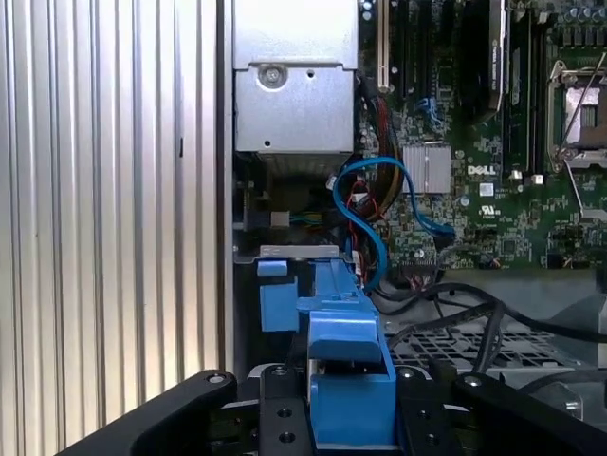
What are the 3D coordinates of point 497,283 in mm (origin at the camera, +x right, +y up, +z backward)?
(190, -49, -364)

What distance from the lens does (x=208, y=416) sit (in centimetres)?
10.2

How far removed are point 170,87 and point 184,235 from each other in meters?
0.141

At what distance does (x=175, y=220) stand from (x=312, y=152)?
0.206 metres

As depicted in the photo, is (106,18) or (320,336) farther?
(106,18)

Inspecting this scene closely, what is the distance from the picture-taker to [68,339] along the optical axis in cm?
35.9

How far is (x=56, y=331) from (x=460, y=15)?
0.481 meters

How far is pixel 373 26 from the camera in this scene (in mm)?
331

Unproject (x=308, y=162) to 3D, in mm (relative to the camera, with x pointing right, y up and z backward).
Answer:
(4, 44, -235)

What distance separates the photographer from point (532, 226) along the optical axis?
0.351 m

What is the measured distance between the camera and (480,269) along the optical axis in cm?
36.2

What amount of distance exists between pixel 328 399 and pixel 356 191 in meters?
0.221

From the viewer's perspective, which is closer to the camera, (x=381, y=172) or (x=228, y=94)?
(x=228, y=94)

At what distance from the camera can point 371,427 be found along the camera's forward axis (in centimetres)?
10.3

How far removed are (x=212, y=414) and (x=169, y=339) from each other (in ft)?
0.932

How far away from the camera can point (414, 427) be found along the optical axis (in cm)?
8.9

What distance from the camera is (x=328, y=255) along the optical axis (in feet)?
0.691

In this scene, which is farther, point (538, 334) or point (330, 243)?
point (538, 334)

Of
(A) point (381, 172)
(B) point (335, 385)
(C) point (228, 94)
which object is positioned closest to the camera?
(B) point (335, 385)

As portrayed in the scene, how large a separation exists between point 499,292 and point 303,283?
0.241 meters

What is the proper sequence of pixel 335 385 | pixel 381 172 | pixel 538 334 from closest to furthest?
pixel 335 385
pixel 381 172
pixel 538 334

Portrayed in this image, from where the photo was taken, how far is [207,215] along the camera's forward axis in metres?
0.361

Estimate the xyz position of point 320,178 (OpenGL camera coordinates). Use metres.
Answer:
(0.015, 0.046, -0.318)
